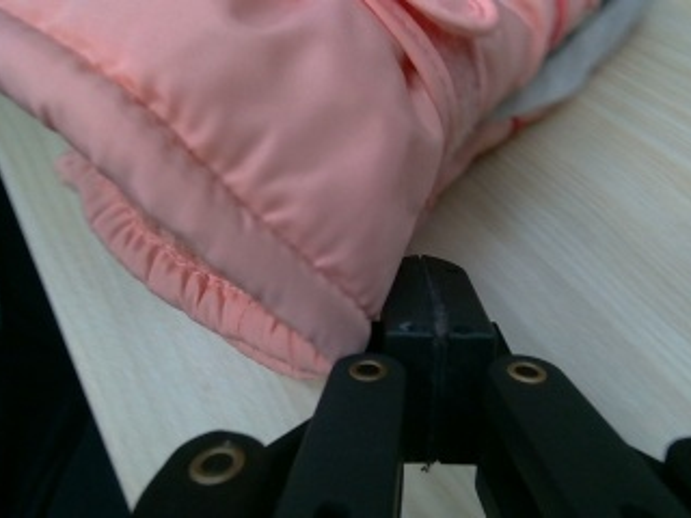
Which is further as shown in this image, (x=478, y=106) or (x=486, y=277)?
(x=486, y=277)

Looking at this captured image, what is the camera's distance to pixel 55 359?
0.276m

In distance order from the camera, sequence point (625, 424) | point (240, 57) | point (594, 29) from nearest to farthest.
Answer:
1. point (240, 57)
2. point (625, 424)
3. point (594, 29)

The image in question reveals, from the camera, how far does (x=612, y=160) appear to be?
145 mm

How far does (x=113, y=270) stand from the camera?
6.58 inches

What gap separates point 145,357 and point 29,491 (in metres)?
0.163

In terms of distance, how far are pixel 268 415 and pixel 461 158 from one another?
9.7 cm

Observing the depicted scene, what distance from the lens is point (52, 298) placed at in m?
0.168

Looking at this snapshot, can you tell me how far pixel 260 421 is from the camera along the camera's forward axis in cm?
13.3

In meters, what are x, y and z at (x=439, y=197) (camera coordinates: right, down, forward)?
(0.031, -0.020, 0.152)

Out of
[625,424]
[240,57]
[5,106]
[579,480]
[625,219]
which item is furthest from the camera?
[5,106]

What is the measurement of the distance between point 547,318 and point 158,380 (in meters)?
0.117

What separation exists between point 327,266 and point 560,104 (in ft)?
0.395

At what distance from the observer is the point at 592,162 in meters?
0.146

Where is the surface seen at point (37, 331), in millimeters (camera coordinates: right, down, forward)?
(-180, 43, 284)

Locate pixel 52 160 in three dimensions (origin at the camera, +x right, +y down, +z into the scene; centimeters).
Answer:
(-12.0, -4.0, 19.9)

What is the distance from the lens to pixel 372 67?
3.46 inches

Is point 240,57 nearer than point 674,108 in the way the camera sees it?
Yes

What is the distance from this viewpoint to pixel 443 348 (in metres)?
0.076

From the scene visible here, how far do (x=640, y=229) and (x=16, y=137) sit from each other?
0.246 m

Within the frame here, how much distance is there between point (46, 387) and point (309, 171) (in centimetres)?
26.2

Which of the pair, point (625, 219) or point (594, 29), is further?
point (594, 29)

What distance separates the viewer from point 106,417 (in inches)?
5.70
